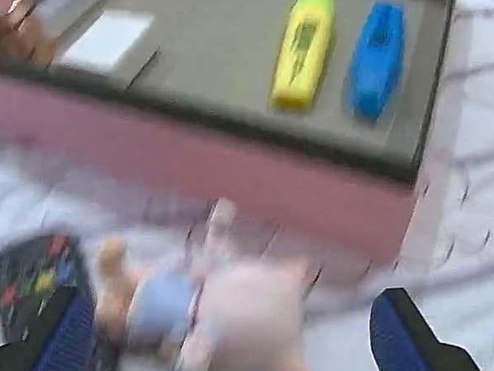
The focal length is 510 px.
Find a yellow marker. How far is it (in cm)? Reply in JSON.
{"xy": [304, 46], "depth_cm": 27.8}
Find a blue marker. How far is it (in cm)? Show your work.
Location: (376, 60)
Edges: (353, 55), (404, 68)
Span in pixels = sqrt((404 - 353)^2 + (68 - 55)^2) = 53 px
Real span ≈ 2.9 cm
Depth = focal length * real span / span in pixels = 510 * 2.9 / 53 = 27.9 cm
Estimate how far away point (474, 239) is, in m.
0.209
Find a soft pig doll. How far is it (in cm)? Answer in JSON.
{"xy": [228, 305], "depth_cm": 16.7}
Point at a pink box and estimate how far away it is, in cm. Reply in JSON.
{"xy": [171, 145], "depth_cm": 21.7}
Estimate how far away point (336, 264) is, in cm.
20.8
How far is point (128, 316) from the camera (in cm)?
17.8
